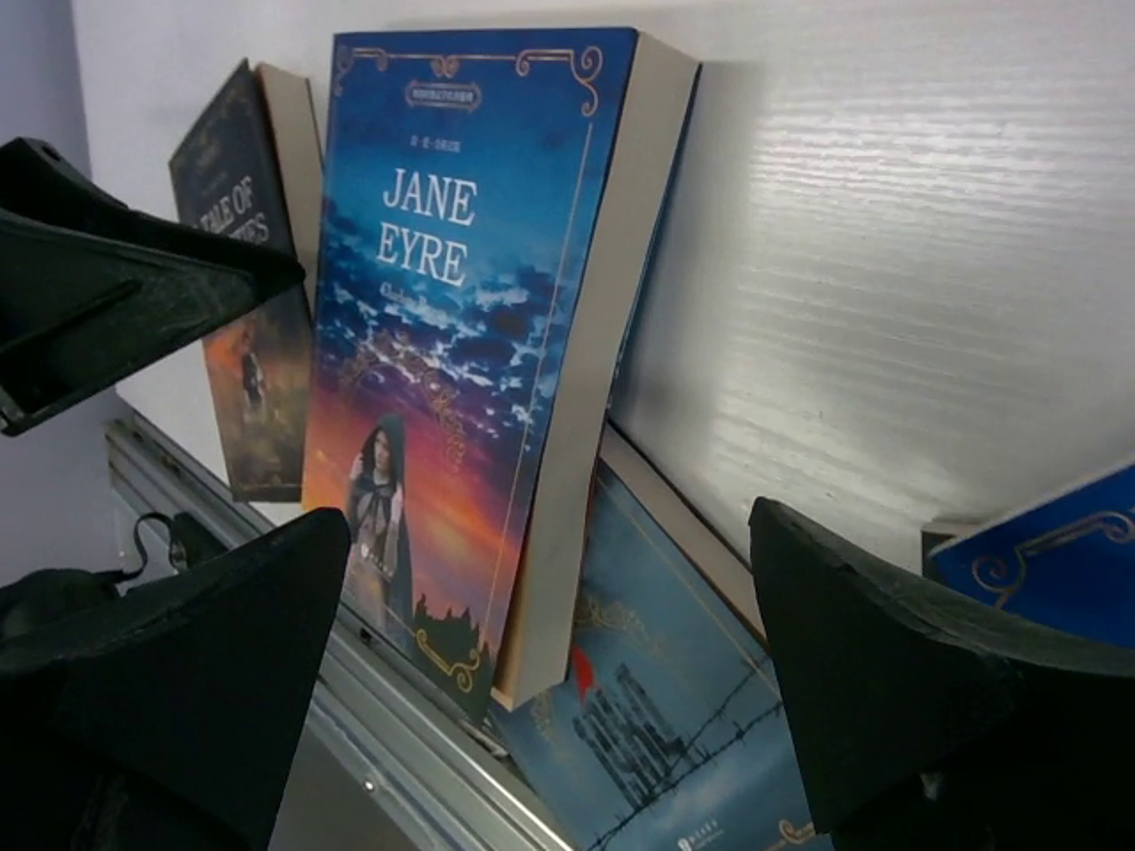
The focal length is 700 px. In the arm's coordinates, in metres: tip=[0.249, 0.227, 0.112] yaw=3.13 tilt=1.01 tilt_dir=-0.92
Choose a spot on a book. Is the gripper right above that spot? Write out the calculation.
Book: at (502, 158)
Where the gripper would land: (746, 465)
Gap right in the image ≈ -0.054 m
Gap up in the image ≈ 0.089 m
Image right, in the arm's axes = (cos(yaw), sin(yaw)) = (cos(3.13), sin(3.13)) = (-1.000, 0.012)
Image up, in the arm's axes = (-sin(yaw), cos(yaw)) = (-0.012, -1.000)
Move = gap right × image right + gap up × image up = -0.054 × (-1.000, 0.012) + 0.089 × (-0.012, -1.000) = (0.053, -0.090) m
Goal = tip + move = (0.249, 0.227) + (0.053, -0.090) = (0.302, 0.137) m
Length of the move = √(0.053² + (-0.090)²) = 0.104 m
Lined up (within 0.02 m)? 0.104 ≥ 0.02, so no
